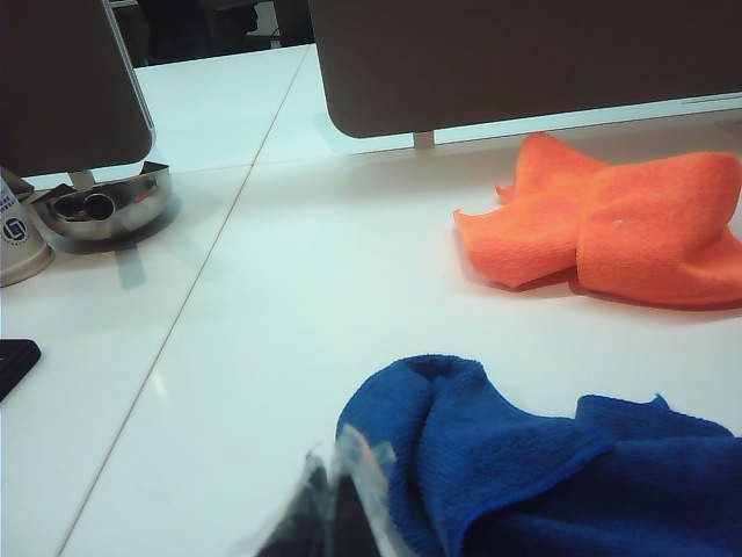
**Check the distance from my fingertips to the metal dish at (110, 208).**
43.8cm.

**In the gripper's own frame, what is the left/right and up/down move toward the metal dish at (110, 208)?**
Left by 22.8cm; down by 8.8cm.

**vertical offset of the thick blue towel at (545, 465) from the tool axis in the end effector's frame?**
Down by 7.3cm.

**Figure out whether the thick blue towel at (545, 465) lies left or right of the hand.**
Right.

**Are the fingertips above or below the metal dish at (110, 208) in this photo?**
Below.

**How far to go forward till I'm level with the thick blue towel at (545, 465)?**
7.1cm.

